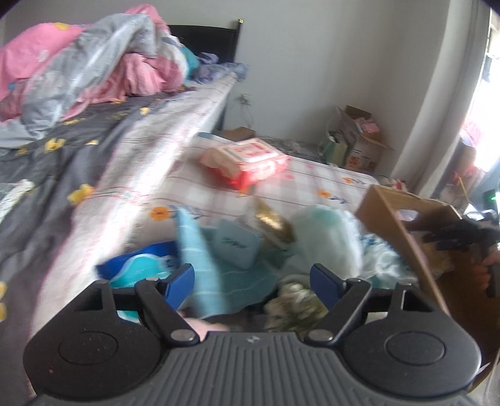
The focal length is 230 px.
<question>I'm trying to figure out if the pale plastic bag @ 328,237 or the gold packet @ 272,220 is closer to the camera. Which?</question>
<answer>pale plastic bag</answer>
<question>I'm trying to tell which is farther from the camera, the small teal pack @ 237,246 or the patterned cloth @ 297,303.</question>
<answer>small teal pack</answer>
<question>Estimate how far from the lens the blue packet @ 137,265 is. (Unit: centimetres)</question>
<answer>24.0</answer>
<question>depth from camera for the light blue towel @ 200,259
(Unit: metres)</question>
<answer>0.276</answer>
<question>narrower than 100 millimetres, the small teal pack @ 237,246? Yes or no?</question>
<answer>yes</answer>
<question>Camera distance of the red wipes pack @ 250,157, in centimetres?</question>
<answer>49.3</answer>
